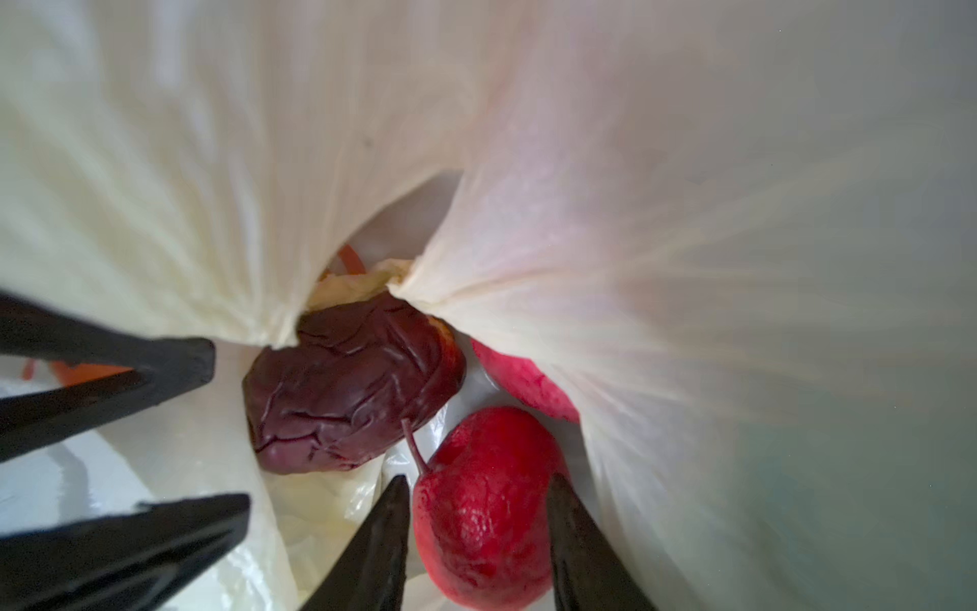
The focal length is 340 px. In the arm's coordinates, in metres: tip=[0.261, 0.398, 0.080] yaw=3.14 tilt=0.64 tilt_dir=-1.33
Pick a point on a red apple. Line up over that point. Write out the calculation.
Red apple: pixel (487, 518)
Going straight down, the gripper lands at: (492, 470)
Gap right in the picture ≈ -0.001 m
Gap up in the picture ≈ -0.013 m
Picture right, in the arm's axes = (cos(yaw), sin(yaw)) = (cos(3.14), sin(3.14)) = (-1.000, 0.002)
Picture up, in the arm's axes = (-sin(yaw), cos(yaw)) = (-0.002, -1.000)
Move = gap right * picture right + gap up * picture up = -0.001 * (-1.000, 0.002) + (-0.013) * (-0.002, -1.000) = (0.001, 0.013) m
New position = tip + move = (0.261, 0.398) + (0.001, 0.013) = (0.262, 0.411) m
Length of the move = sqrt(0.001^2 + 0.013^2) = 0.013 m
Lined up to begin with (within 0.02 m)? 0.013 < 0.02, so yes
